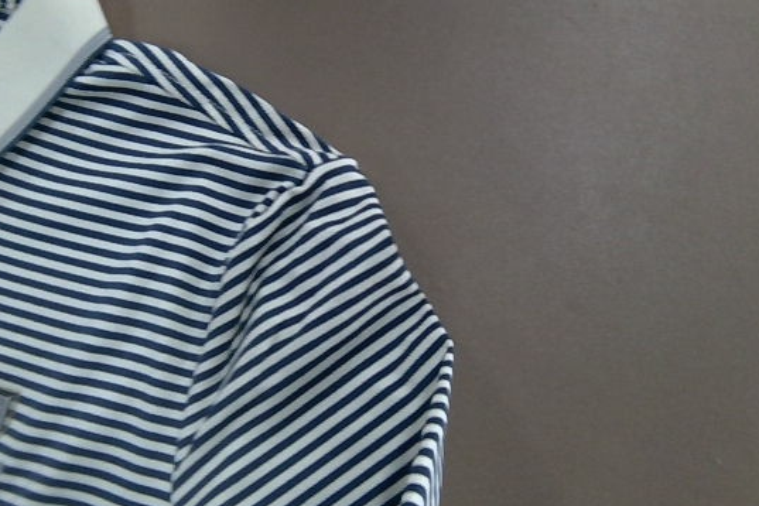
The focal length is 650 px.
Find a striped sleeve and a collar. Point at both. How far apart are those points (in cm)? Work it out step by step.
Striped sleeve: at (306, 481), depth ≈ 21.4 cm
Collar: at (58, 27), depth ≈ 26.8 cm
Gap across the image ≈ 19.9 cm
Depth gap = 26.8 - 21.4 = 5.4 cm
Distance = sqrt(gap across the image^2 + depth gap^2) = sqrt(19.9^2 + 5.4^2) = 20.6 cm
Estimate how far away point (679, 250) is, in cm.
23.2
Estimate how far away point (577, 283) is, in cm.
23.3
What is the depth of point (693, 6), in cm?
25.1
